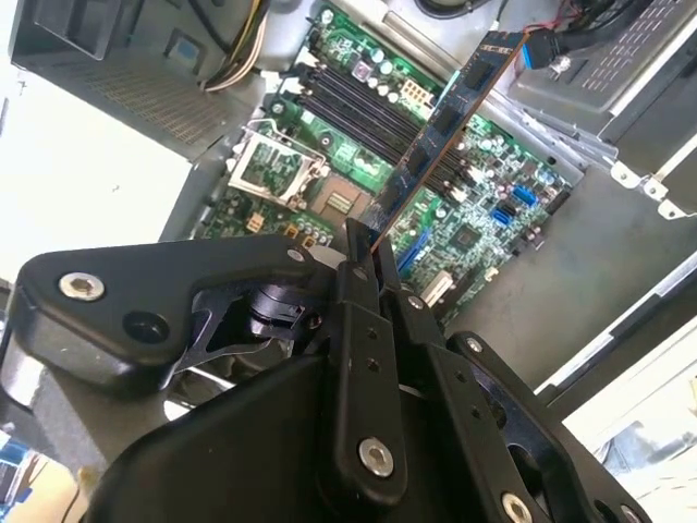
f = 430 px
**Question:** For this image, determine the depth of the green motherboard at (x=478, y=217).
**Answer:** ~371 millimeters

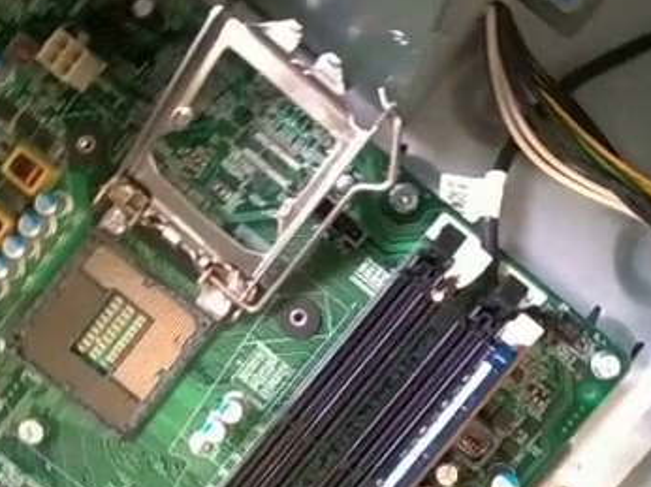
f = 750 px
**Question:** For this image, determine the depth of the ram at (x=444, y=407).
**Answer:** ~194 millimeters

